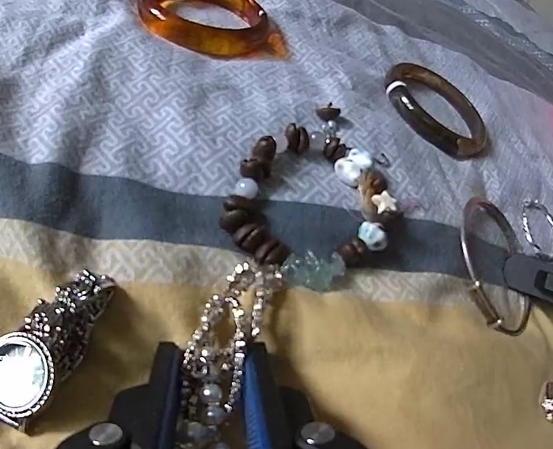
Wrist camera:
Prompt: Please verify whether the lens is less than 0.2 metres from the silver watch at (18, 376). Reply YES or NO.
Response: YES.

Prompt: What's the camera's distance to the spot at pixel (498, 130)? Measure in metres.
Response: That's 0.264 metres.

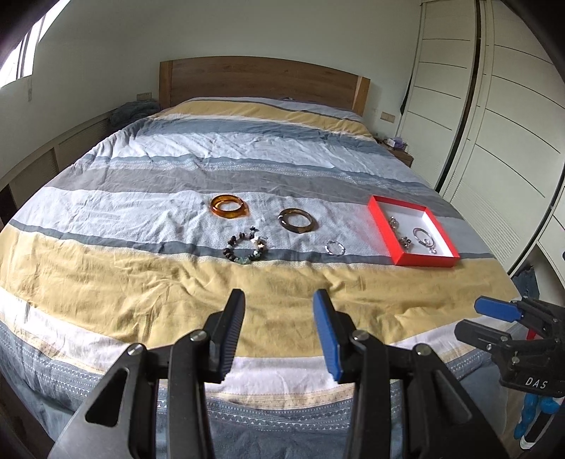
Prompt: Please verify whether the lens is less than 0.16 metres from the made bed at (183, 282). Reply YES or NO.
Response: NO.

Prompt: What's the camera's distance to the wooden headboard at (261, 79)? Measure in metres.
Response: That's 1.450 metres.

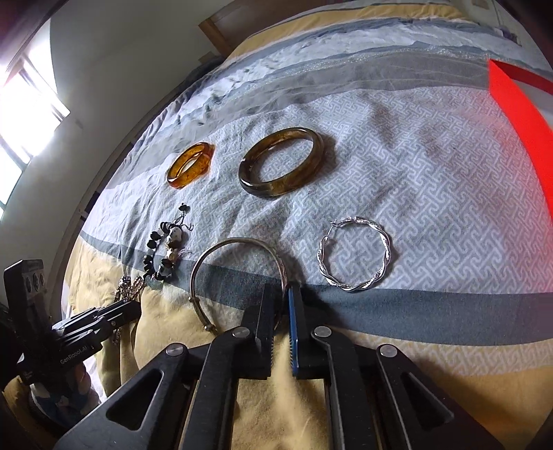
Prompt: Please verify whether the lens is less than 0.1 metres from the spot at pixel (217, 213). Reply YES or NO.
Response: NO.

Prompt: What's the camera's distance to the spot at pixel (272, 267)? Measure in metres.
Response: That's 0.121 metres.

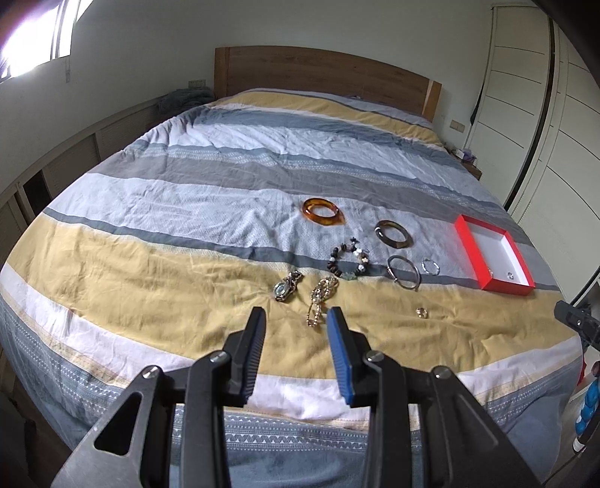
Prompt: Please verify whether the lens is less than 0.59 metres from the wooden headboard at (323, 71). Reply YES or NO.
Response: NO.

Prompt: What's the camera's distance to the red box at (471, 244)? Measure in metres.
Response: That's 0.408 metres.

